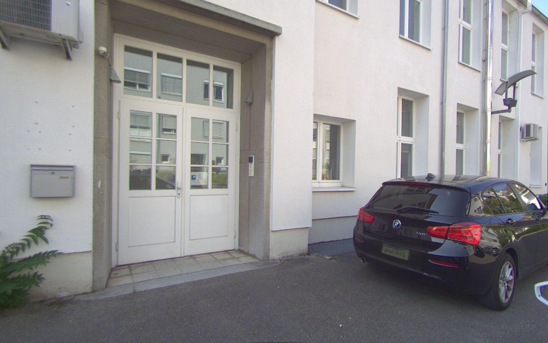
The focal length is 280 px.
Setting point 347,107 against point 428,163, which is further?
point 428,163

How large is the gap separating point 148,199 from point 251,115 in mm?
2065

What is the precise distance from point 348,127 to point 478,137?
230 inches

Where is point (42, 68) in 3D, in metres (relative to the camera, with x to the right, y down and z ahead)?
(-2.42, -1.04, 2.91)

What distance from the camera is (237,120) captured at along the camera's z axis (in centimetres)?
502

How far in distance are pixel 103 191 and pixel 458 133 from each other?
34.2 ft

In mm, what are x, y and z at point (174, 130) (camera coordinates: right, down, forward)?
(-1609, -657, 4447)

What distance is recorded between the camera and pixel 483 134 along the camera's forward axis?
8.97m

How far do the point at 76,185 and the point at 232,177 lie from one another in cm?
238

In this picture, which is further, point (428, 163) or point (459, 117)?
point (459, 117)

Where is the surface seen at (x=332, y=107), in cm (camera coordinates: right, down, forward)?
(117, -131, 582)

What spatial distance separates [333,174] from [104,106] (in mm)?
4867

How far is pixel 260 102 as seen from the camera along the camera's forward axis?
4512 mm

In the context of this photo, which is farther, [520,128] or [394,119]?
[520,128]

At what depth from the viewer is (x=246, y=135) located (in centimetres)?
480

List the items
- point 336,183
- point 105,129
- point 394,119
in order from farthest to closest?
point 394,119 → point 336,183 → point 105,129

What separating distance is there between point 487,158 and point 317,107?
761cm

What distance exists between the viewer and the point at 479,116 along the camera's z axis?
9.20m

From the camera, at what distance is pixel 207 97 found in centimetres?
476

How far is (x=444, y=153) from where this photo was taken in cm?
811

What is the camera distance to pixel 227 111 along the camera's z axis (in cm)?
494

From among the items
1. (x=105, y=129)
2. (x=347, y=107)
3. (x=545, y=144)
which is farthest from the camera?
(x=545, y=144)

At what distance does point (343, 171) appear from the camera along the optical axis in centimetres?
642
